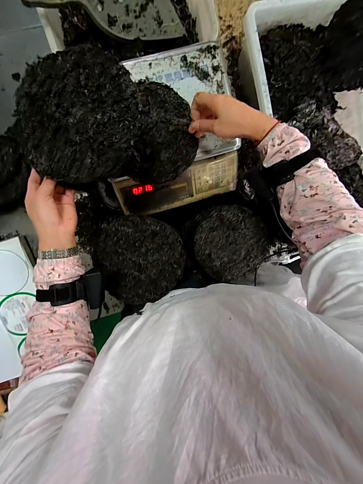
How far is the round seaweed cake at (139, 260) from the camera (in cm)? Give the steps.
Endpoints: (92, 258), (186, 258)
True size ≈ 21.5 cm
Size in pixels = 186 - 92 = 94 px
Focal length ≈ 200 px
Distance = focal length * true size / size in pixels = 200 * 21.5 / 94 = 45.7 cm
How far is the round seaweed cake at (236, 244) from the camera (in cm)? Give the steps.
Endpoints: (231, 205), (231, 283)
True size ≈ 21.7 cm
Size in pixels = 283 - 205 = 78 px
Distance = focal length * true size / size in pixels = 200 * 21.7 / 78 = 55.6 cm
